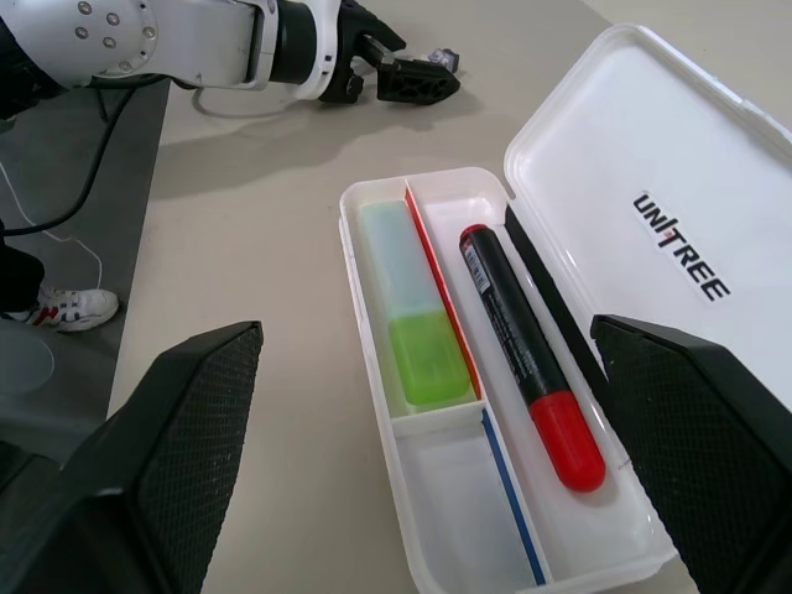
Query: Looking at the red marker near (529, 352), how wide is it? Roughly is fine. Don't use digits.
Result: seventeen millimetres
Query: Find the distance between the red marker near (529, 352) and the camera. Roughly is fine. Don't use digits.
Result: one hundred ninety-nine millimetres
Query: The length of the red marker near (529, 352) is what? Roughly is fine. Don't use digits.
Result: one hundred twenty-nine millimetres
